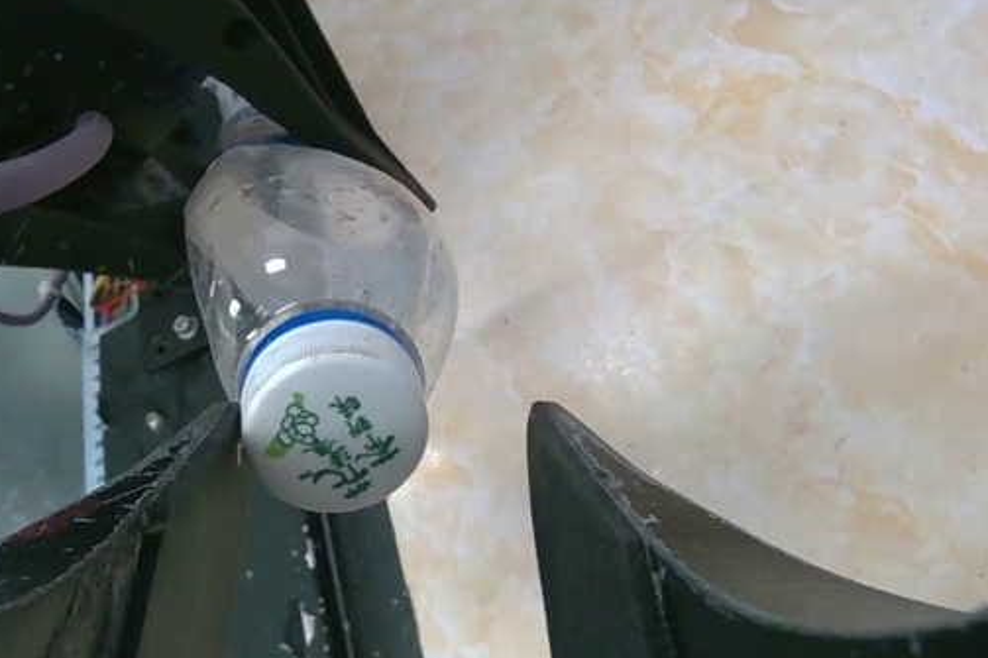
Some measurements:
Were the bottle located at (321,258) exchanged with an item placed at the very middle of the picture, in which direction, left or right, would the bottle located at (321,258) be carried?
Right

Sharing only one half of the picture, left or right, which half would mostly show the white cap located at (332,380)?
Left

